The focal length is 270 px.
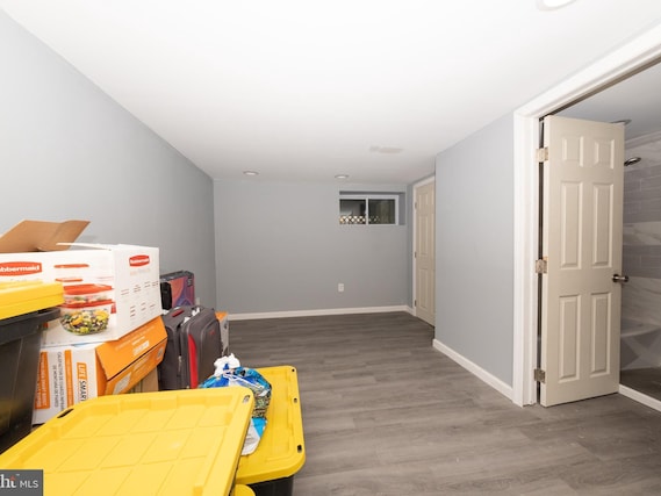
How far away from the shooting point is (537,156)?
1.99 m

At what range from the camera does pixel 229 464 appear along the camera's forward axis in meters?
0.58

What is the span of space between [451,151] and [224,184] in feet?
10.9

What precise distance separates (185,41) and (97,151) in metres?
0.92

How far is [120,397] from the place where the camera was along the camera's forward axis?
83 cm

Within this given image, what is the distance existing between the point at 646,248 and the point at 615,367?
1.44 metres

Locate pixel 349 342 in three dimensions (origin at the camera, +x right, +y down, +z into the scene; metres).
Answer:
(0.24, 1.20, 3.47)

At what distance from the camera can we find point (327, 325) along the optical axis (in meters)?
4.12

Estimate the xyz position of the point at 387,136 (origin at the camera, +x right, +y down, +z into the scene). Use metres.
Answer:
(0.54, -1.06, 2.59)

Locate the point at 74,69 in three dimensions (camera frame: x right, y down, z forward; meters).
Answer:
(-1.41, -0.99, 1.53)

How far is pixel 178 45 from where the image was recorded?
1.36m

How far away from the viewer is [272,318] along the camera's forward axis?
4488mm

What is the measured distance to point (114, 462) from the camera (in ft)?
1.99

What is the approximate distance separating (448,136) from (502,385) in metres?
2.24

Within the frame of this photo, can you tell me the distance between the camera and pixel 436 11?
115cm

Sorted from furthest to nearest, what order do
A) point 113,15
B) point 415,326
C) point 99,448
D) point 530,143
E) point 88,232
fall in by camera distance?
point 415,326, point 530,143, point 88,232, point 113,15, point 99,448

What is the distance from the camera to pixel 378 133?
8.21 feet

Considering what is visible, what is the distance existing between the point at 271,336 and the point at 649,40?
157 inches

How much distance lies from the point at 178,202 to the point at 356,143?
195cm

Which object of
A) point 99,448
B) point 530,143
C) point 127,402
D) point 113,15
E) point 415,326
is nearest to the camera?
point 99,448

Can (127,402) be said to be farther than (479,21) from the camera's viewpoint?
No

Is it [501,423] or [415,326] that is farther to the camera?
[415,326]
